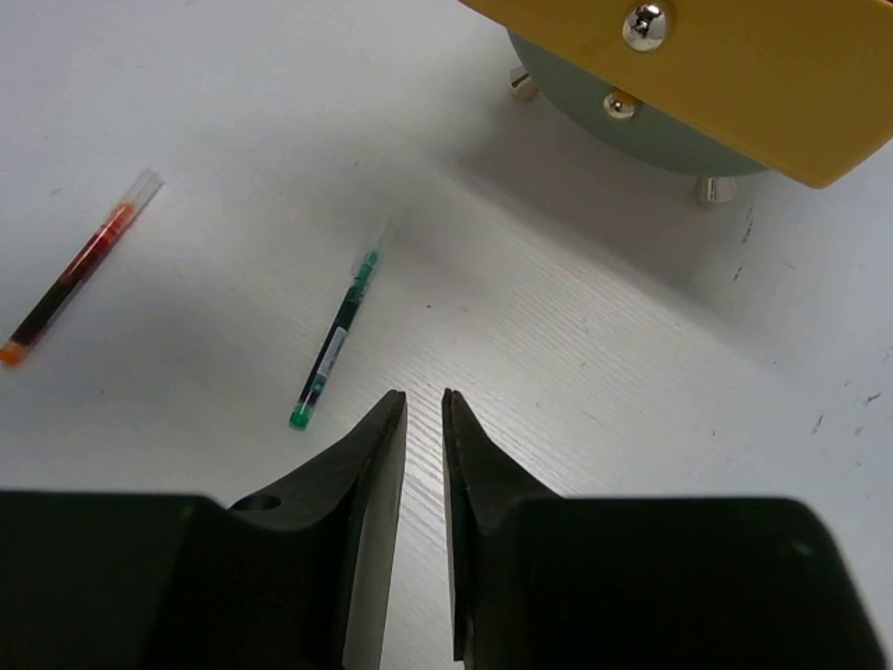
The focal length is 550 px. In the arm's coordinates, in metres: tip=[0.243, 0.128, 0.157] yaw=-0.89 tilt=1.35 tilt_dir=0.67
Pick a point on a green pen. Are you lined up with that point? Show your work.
Green pen: at (367, 264)
Where the gripper would land, going straight down: (412, 503)
Gap right in the image ≈ -0.033 m
Gap up in the image ≈ 0.139 m
Image right, in the arm's axes = (cos(yaw), sin(yaw)) = (cos(-0.89), sin(-0.89)) = (0.629, -0.777)
Image up, in the arm's axes = (-sin(yaw), cos(yaw)) = (0.777, 0.629)
Move = gap right × image right + gap up × image up = -0.033 × (0.629, -0.777) + 0.139 × (0.777, 0.629) = (0.087, 0.113) m
Target = tip + move = (0.243, 0.128) + (0.087, 0.113) = (0.330, 0.241) m
Distance to move = √(0.087² + 0.113²) = 0.143 m
Lined up (within 0.02 m)? 0.143 ≥ 0.02, so no
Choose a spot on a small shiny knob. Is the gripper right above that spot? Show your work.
Small shiny knob: at (646, 27)
Where the gripper would land, going straight down: (412, 503)
Gap right in the image ≈ 0.093 m
Gap up in the image ≈ 0.180 m
Image right, in the arm's axes = (cos(yaw), sin(yaw)) = (cos(-0.89), sin(-0.89)) = (0.629, -0.777)
Image up, in the arm's axes = (-sin(yaw), cos(yaw)) = (0.777, 0.629)
Move = gap right × image right + gap up × image up = 0.093 × (0.629, -0.777) + 0.180 × (0.777, 0.629) = (0.198, 0.041) m
Target = tip + move = (0.243, 0.128) + (0.198, 0.041) = (0.441, 0.169) m
Distance to move = √(0.198² + 0.041²) = 0.202 m
Lined up (within 0.02 m)? 0.202 ≥ 0.02, so no
